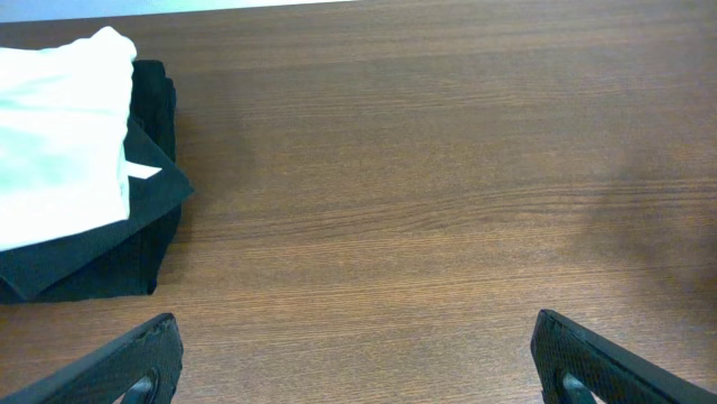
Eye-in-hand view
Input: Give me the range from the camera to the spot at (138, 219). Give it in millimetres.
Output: 325
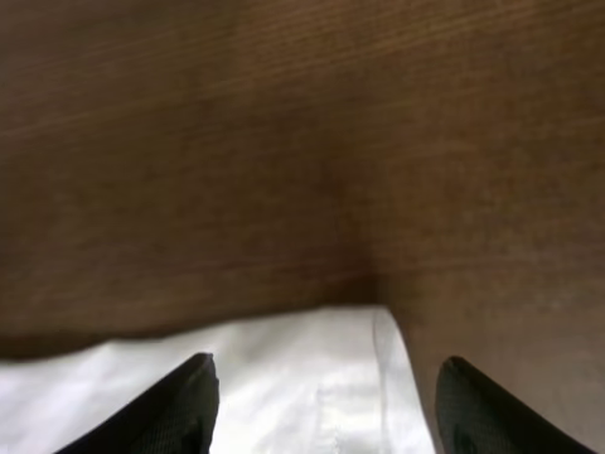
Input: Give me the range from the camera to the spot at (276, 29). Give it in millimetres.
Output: 148
